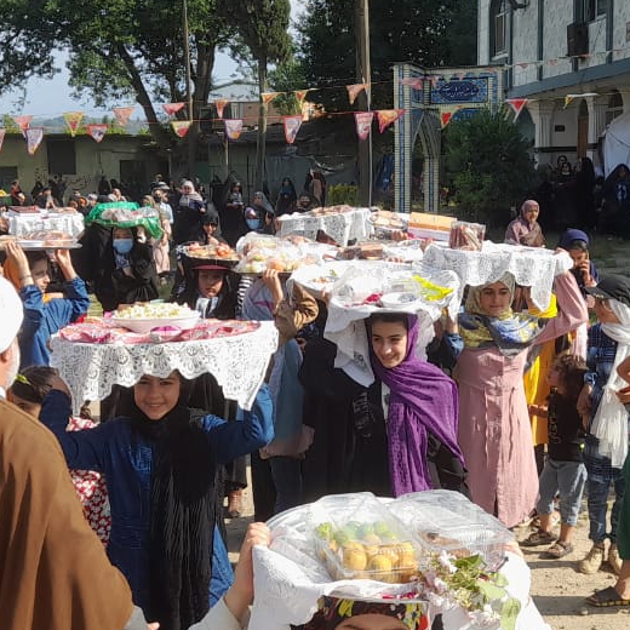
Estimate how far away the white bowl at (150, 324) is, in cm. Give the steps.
Edge pixels: (110, 322), (202, 320)
True size ≈ 33.4 cm
Size in the image = √((202 − 110)² + (322 − 320)²) = 92 px
Focal length ≈ 1010 px
Depth = focal length × true size / size in the image = 1010 × 33.4 / 92 = 366.7 cm
